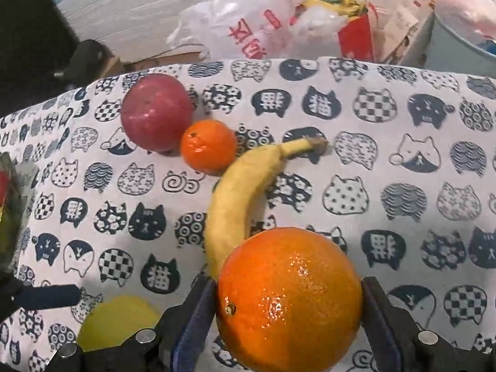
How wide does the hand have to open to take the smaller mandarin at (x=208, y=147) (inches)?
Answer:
1.8 in
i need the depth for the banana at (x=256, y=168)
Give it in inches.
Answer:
8.7 in
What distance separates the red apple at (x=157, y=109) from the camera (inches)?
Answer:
8.2 in
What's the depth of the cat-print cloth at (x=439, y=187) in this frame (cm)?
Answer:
22.4 cm
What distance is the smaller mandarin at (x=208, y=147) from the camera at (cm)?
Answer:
21.6 cm
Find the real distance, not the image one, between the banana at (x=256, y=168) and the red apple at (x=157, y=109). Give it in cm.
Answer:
10.1 cm
